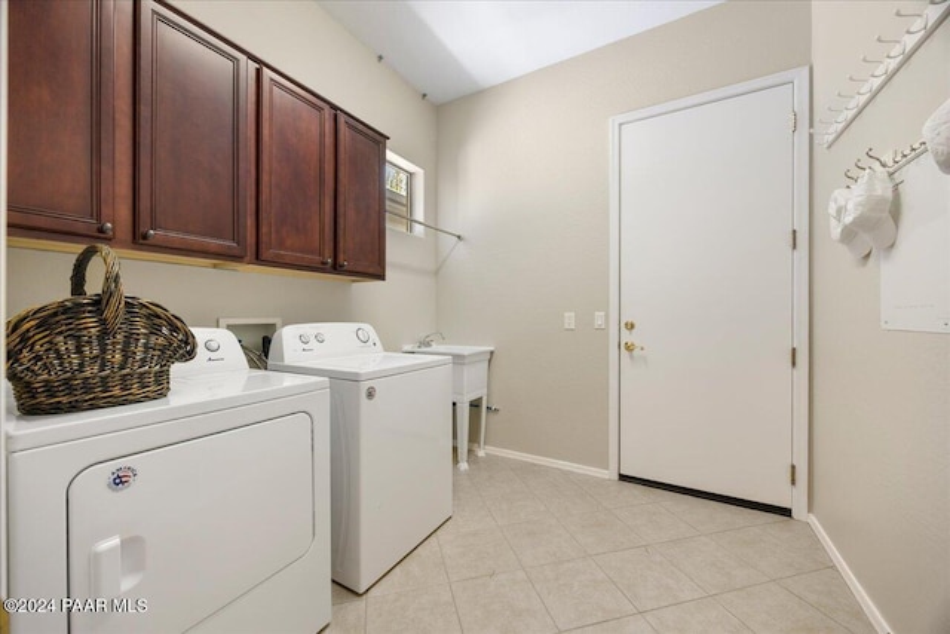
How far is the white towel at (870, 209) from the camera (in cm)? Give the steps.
Opposite edges: (877, 167), (880, 251)
Actual size ≈ 27.1 cm
Apparent size = √((880 − 877)² + (251 − 167)²) = 84 px
Focal length ≈ 380 px
Distance from the camera = focal length × actual size / apparent size = 380 × 27.1 / 84 = 122.6 cm
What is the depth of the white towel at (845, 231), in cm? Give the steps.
Opposite edges: (834, 190), (861, 262)
Actual size ≈ 28.7 cm
Apparent size = √((861 − 834)² + (262 − 190)²) = 77 px
Distance from the camera = focal length × actual size / apparent size = 380 × 28.7 / 77 = 141.6 cm
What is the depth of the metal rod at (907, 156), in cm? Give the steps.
Opposite edges: (888, 170), (925, 143)
Actual size ≈ 13.4 cm
Apparent size = √((925 − 888)² + (170 − 143)²) = 46 px
Distance from the camera = focal length × actual size / apparent size = 380 × 13.4 / 46 = 110.7 cm
